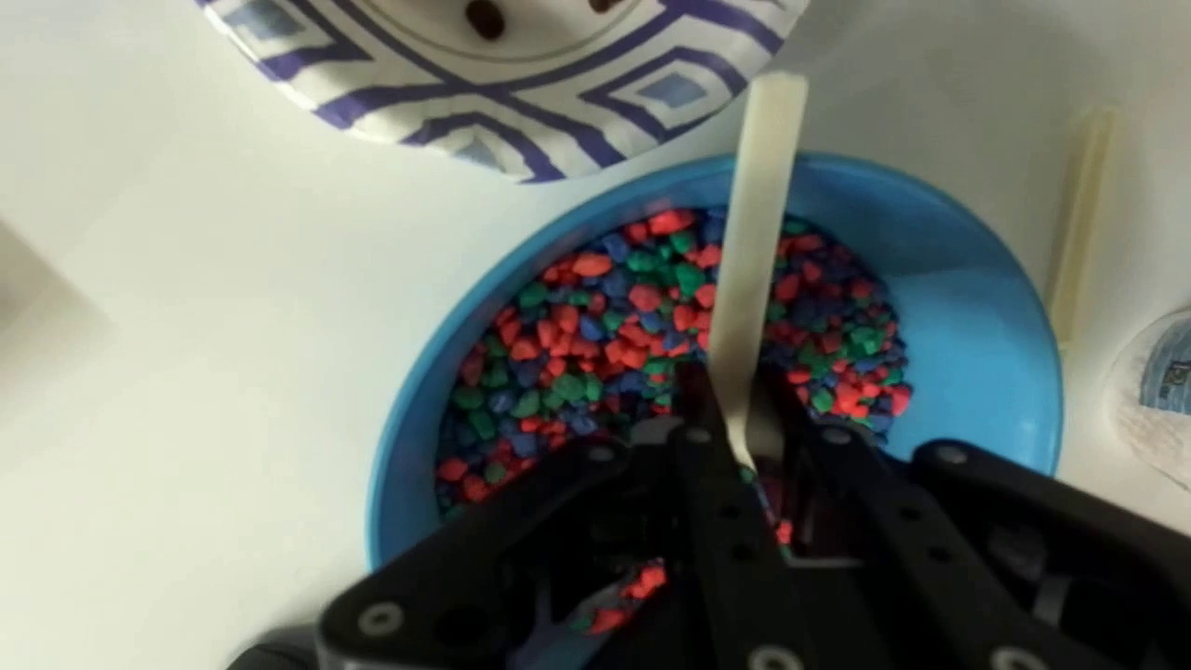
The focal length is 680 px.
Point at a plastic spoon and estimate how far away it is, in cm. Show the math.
Position in the image: (758, 214)
Edge pixels: (720, 264), (773, 271)
Apparent span = sqrt((773 - 720)**2 + (271 - 264)**2) = 53 px
Physical span ~ 1.2 cm
Depth = focal length * physical span / apparent span = 680 * 1.2 / 53 = 15.4 cm
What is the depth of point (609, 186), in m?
0.197
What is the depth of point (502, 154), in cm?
15.2
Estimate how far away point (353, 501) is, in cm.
21.6
